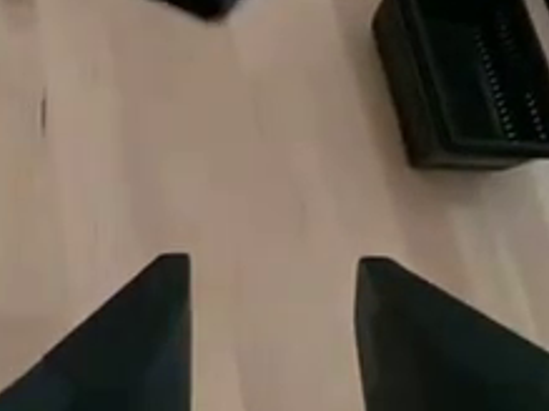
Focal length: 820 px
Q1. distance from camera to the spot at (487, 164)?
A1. That's 59.6 cm.

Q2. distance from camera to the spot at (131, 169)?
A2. That's 49.5 cm.

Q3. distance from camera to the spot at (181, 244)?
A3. That's 48.7 cm.

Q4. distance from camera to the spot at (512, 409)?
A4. That's 6.7 cm.

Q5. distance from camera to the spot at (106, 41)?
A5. That's 53.1 cm.

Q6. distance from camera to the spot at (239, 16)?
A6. That's 59.6 cm.

